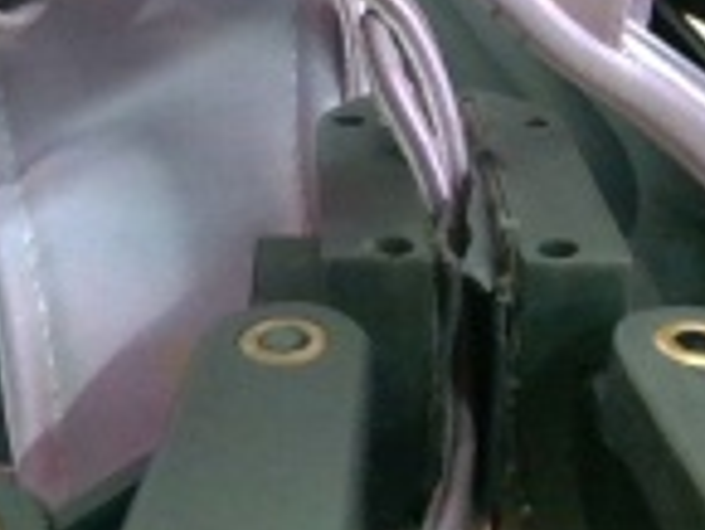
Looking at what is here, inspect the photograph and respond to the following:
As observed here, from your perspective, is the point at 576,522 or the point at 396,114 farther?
the point at 396,114

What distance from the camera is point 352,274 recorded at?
0.292ft

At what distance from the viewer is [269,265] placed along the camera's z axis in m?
0.097

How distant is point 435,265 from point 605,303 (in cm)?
1.5

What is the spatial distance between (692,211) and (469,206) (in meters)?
0.177

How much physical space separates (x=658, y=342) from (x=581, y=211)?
0.77 inches

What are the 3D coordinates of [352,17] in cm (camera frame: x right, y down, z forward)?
(0.0, -3.2, 13.5)

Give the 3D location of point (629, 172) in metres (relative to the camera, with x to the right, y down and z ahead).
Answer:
(0.072, -0.024, 0.272)

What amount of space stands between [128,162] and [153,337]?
0.027 metres

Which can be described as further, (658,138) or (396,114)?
(658,138)

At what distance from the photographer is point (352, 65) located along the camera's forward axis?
0.139 metres

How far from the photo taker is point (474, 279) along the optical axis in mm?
95

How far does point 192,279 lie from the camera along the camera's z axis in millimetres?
132

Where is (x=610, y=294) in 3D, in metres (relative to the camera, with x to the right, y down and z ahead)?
(0.021, 0.002, 0.087)

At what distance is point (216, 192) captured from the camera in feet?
0.453

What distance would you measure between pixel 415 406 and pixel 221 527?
3.1cm

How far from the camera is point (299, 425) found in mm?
70

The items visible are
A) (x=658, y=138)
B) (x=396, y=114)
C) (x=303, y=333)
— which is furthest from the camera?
(x=658, y=138)

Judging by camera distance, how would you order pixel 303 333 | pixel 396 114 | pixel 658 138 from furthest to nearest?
pixel 658 138 → pixel 396 114 → pixel 303 333

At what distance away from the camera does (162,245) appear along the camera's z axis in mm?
136

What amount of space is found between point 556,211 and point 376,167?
24 millimetres

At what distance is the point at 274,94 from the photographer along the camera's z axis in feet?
0.462
